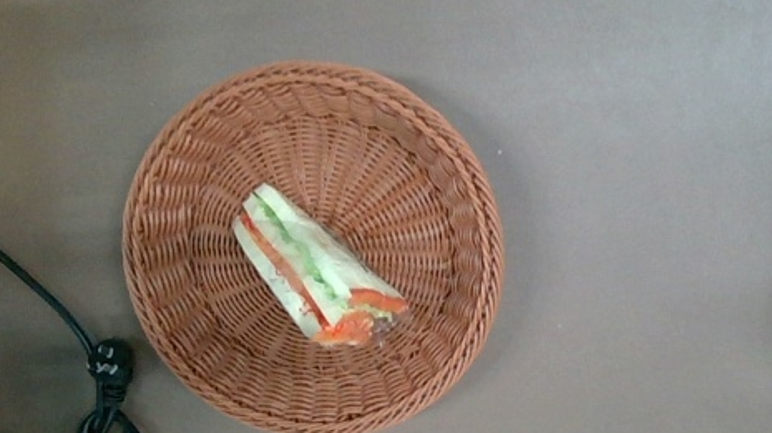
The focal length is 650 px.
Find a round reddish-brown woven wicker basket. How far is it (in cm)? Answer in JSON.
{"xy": [188, 136], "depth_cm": 48.2}
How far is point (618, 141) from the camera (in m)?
0.519
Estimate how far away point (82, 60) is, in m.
0.515
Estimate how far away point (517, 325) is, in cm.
55.6
